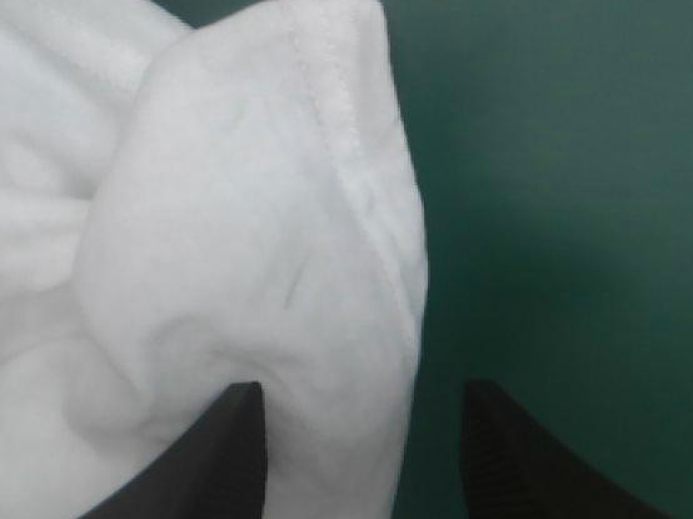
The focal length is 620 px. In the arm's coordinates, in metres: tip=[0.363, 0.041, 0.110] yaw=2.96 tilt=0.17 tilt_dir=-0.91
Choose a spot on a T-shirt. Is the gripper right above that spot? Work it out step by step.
T-shirt: at (300, 280)
Spot straight below the gripper: (361, 402)
Offset right in the picture ≈ -0.014 m
Offset up in the picture ≈ 0.026 m
Picture right, in the arm's axes = (cos(yaw), sin(yaw)) = (cos(2.96), sin(2.96)) = (-0.984, 0.181)
Picture up, in the arm's axes = (-sin(yaw), cos(yaw)) = (-0.181, -0.984)
Move = offset right * picture right + offset up * picture up = -0.014 * (-0.984, 0.181) + 0.026 * (-0.181, -0.984) = (0.009, -0.028) m
Target = tip + move = (0.363, 0.041) + (0.009, -0.028) = (0.372, 0.013) m
Length of the move = sqrt(0.009^2 + (-0.028)^2) = 0.029 m
Lined up (within 0.02 m)? 0.029 >= 0.02, so no
